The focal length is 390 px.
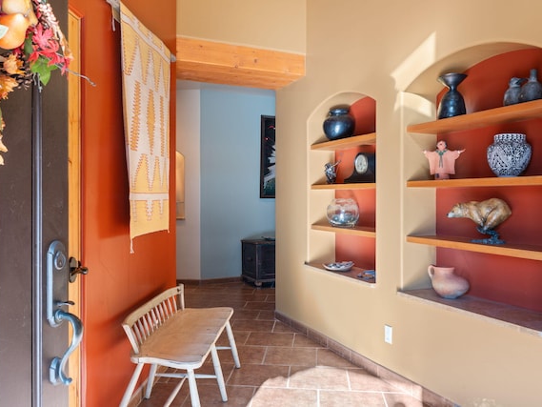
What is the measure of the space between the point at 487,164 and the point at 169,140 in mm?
2188

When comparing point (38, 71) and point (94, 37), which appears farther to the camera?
point (94, 37)

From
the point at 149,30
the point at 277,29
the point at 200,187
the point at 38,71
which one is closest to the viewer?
the point at 38,71

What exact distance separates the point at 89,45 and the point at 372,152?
2.25m

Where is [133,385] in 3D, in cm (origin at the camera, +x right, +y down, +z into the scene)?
(-73, 97, 206)

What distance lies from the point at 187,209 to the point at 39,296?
5.03 meters

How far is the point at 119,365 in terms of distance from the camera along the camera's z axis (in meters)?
2.24

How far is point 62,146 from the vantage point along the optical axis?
3.19 feet

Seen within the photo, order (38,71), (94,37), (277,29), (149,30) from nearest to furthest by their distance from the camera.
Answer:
(38,71), (94,37), (149,30), (277,29)

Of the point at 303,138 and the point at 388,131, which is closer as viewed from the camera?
the point at 388,131

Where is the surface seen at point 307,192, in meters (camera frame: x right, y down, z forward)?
(0.35, -0.11, 3.73)

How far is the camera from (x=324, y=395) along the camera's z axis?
261 cm

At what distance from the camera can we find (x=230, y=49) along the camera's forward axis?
3.39 meters

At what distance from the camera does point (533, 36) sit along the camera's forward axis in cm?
188

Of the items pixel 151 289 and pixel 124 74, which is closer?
pixel 124 74

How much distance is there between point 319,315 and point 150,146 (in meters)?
2.15

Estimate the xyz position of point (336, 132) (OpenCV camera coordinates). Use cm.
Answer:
(57, -61, 339)

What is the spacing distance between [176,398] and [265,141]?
4.35 m

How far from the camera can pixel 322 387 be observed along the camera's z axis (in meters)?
2.72

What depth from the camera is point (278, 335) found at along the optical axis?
3712 millimetres

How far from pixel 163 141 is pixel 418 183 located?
172 cm

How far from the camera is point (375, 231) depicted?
2.97 metres

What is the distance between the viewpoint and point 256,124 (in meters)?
6.17
